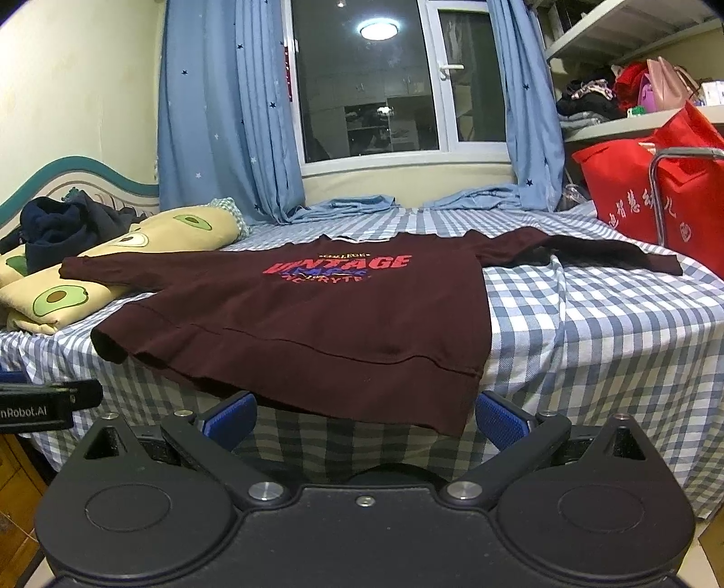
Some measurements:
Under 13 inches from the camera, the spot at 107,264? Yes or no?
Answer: No.
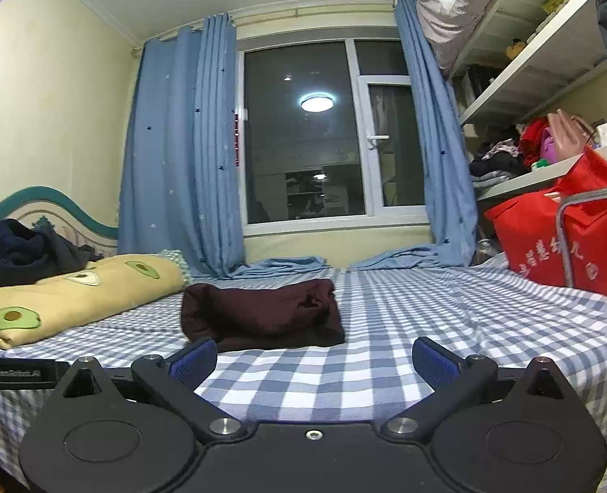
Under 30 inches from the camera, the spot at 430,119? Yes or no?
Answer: No.
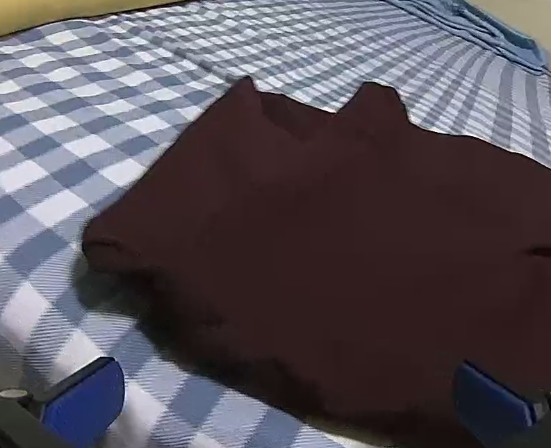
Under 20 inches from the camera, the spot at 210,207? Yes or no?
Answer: Yes.
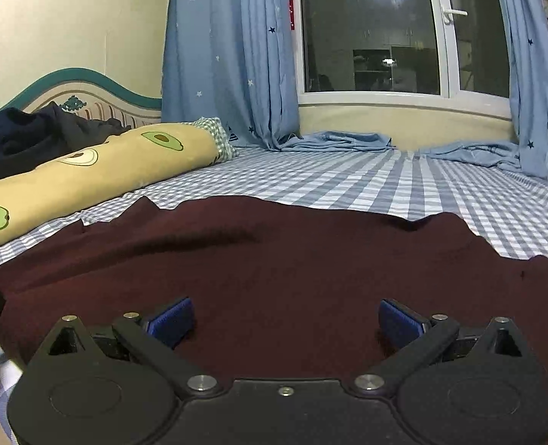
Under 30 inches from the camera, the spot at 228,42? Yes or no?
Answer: No.
